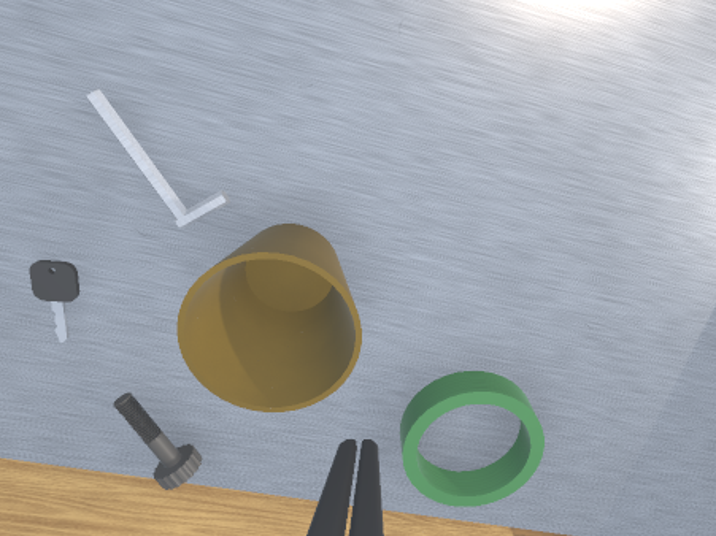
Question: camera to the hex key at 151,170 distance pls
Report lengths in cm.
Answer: 29.6 cm.

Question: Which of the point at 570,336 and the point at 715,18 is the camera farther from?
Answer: The point at 570,336.

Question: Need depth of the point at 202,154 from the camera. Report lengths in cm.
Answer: 30.0 cm.

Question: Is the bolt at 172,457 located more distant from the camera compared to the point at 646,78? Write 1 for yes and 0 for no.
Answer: 1

